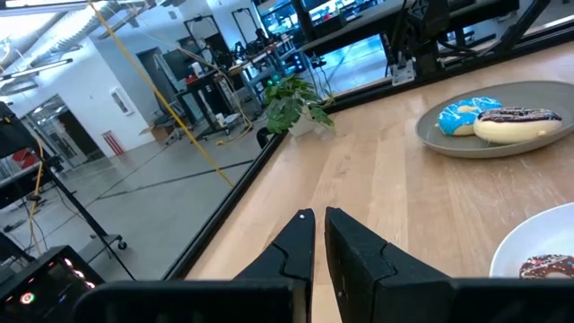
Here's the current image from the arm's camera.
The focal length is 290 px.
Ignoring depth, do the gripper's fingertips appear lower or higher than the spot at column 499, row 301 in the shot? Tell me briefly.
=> The gripper's fingertips are higher in the shot.
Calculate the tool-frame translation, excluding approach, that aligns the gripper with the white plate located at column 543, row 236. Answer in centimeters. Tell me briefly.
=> It's 19.4cm to the right and 7.8cm down.
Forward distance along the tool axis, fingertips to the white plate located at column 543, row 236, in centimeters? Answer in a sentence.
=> Only counting the approach direction, the white plate located at column 543, row 236 is forward of the fingertip plane by 10.2cm.
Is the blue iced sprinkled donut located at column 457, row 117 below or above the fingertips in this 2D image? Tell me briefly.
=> The blue iced sprinkled donut located at column 457, row 117 appears above the fingertips in the 2D image.
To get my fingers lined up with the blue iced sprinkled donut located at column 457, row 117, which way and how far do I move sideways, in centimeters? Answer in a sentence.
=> Centering the tool tip on the blue iced sprinkled donut located at column 457, row 117 calls for a sideways translation of 22.6cm to the right.
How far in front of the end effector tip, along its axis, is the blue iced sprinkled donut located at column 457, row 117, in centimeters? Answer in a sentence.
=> The remaining forward travel before the fingers are even with the blue iced sprinkled donut located at column 457, row 117 is 30.9cm.
